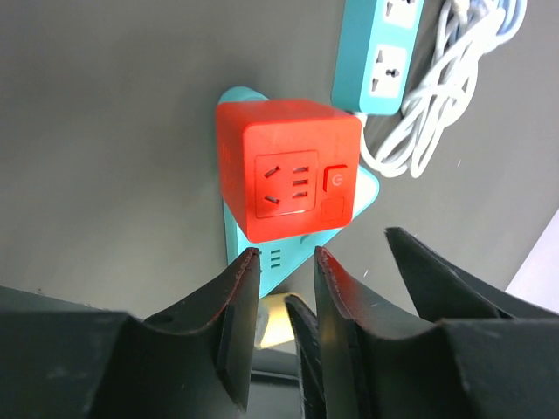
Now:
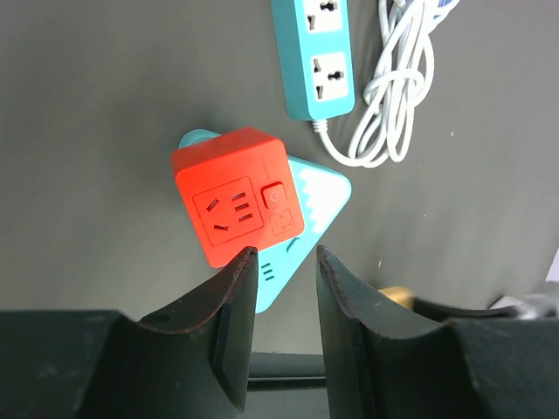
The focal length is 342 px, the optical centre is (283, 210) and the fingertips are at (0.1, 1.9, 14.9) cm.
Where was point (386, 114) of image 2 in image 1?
[420, 127]
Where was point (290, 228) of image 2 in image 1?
[338, 217]
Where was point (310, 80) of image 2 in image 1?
[370, 69]
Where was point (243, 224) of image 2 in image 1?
[295, 202]
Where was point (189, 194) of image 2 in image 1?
[253, 152]
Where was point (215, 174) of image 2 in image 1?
[285, 138]
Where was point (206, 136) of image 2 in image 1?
[258, 96]
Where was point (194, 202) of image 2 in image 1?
[255, 164]
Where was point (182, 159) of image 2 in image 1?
[247, 113]
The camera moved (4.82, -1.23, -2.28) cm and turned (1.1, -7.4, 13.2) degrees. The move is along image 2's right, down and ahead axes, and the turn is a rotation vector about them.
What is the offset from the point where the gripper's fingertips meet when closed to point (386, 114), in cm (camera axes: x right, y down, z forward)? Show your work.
Same point in image 1: (420, 127)
Lens distortion: small
Without the rotation = (420, 127) rotated by (-1.1, 7.4, -13.2) degrees = (449, 93)
Shift in x = 449 - 386 = 63 px
Pixels from centre = 449 - 283 = 166 px
Depth = (focal length * move right - pixels from centre * move ahead) / shift = (342 * 4.82 - 166 * (-2.28)) / 63 = (1648.44 - (-378.48)) / 63 = 2026.92 / 63 = 32.2 cm
Right of the camera = (x - centre x) * depth / focal length = (386 - 283) * 32.2 / 342 = 9.7 cm
Down from the camera = (y - centre y) * depth / focal length = (114 - 210) * 32.2 / 342 = -9.0 cm
Offset = (right, down, depth) - fingertips = (9.7, -9.0, 32.2) - (0.1, 1.9, 14.9) = (9.6, -10.9, 17.3) cm
Would the fingertips close on that exact spot? no
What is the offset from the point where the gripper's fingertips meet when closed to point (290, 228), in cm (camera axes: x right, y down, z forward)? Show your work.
Same point in image 1: (338, 217)
Lens distortion: small
Without the rotation = (338, 217) rotated by (-1.1, 7.4, -13.2) degrees = (385, 206)
Shift in x = 385 - 290 = 95 px
Pixels from centre = 385 - 283 = 102 px
Depth = (focal length * move right - pixels from centre * move ahead) / shift = (342 * 4.82 - 102 * (-2.28)) / 95 = (1648.44 - (-232.56)) / 95 = 1881 / 95 = 19.8 cm
Right of the camera = (x - centre x) * depth / focal length = (290 - 283) * 19.8 / 342 = 0.4 cm
Down from the camera = (y - centre y) * depth / focal length = (228 - 210) * 19.8 / 342 = 1.0 cm
Offset = (right, down, depth) - fingertips = (0.4, 1.0, 19.8) - (0.1, 1.9, 14.9) = (0.3, -0.9, 4.9) cm
Would the fingertips close on that exact spot? no
